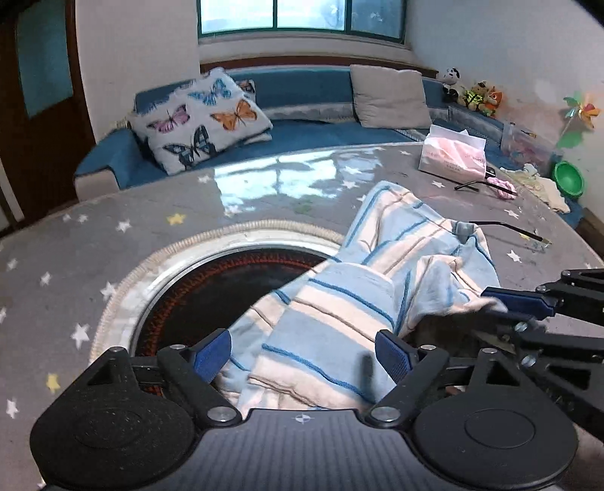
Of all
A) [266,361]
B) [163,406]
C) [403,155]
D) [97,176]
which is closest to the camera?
[163,406]

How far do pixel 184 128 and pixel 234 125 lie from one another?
0.250 m

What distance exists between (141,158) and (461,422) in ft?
5.079

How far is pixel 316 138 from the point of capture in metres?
1.438

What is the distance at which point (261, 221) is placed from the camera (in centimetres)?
32.6

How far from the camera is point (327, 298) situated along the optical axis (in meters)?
0.182

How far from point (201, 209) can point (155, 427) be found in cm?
33.1

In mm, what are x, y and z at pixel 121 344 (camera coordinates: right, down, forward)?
(-159, 68, 201)

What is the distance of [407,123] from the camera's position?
5.496ft

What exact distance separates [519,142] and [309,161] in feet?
5.736

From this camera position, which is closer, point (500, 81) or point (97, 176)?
point (97, 176)

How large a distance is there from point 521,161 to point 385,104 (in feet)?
3.276

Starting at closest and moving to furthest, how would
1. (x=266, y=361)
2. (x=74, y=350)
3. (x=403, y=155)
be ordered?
1. (x=266, y=361)
2. (x=74, y=350)
3. (x=403, y=155)

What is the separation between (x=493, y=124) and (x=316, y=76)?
129.6 centimetres

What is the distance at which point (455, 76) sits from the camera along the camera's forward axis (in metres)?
1.711

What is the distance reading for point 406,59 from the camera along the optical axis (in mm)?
2150

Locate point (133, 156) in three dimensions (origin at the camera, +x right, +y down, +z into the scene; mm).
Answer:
(-815, -528, 1082)

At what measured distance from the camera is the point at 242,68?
4.894ft

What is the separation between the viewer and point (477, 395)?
0.060m

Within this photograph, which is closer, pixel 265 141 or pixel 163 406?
pixel 163 406

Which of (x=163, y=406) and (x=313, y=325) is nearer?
(x=163, y=406)

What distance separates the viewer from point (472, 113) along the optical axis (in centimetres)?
163.9

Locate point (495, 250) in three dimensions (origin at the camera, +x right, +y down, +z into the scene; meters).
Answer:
(0.244, -0.021, 0.297)
